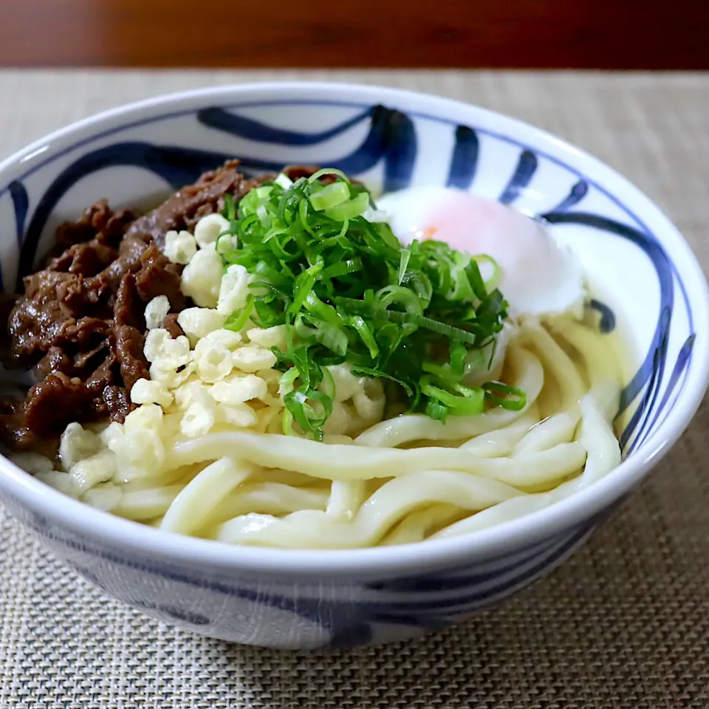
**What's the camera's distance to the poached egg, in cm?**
32.6

